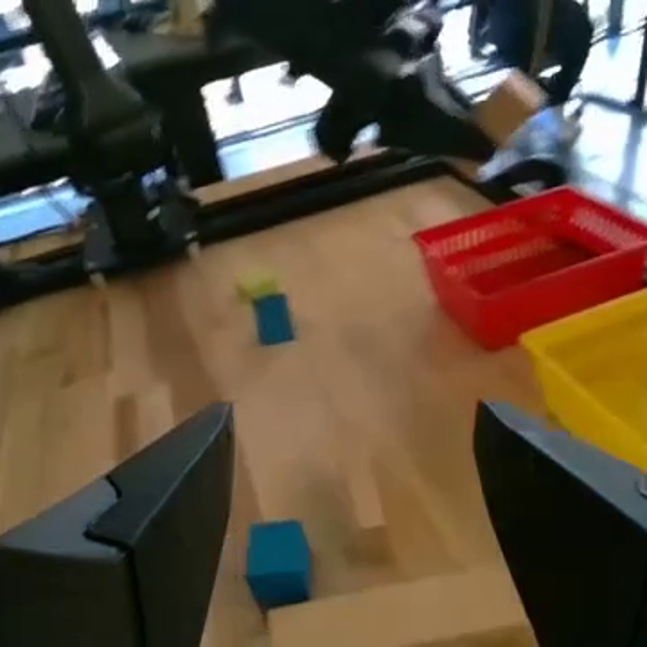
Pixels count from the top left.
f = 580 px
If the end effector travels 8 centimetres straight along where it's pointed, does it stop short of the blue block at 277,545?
yes
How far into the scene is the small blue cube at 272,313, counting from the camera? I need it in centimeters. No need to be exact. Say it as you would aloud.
forty-nine centimetres
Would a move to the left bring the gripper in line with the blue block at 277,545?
yes
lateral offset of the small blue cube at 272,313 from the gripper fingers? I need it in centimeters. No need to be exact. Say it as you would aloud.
left: four centimetres
